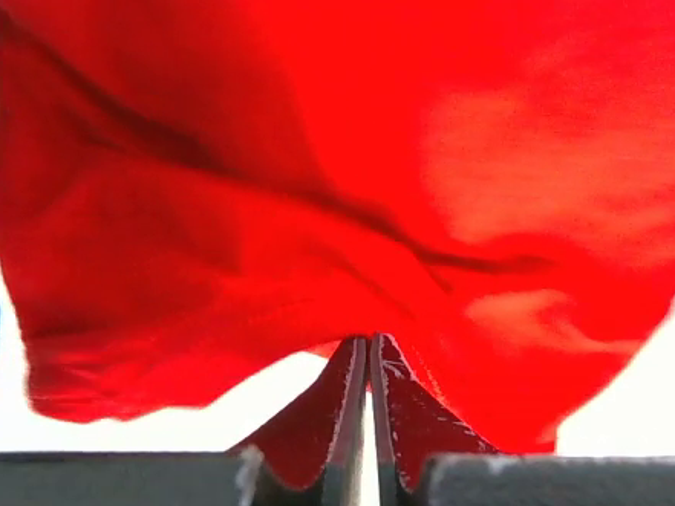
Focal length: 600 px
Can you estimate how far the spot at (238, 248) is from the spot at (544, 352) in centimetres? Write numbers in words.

thirteen centimetres

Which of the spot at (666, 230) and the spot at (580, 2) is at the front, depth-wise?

the spot at (580, 2)

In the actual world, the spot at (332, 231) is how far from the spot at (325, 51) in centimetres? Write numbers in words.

six centimetres

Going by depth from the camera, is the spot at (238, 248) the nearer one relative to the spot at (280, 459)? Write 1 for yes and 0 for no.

0

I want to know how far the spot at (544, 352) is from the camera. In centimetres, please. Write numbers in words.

twenty-four centimetres

